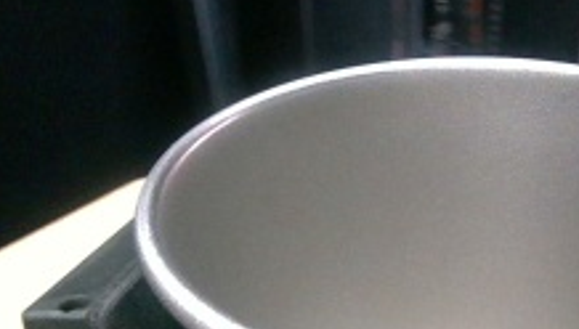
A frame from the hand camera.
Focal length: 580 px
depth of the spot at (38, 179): 133.5 cm
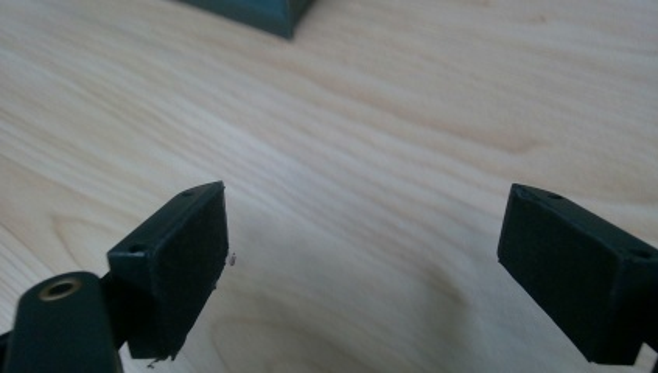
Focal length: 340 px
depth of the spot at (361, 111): 15.8 cm
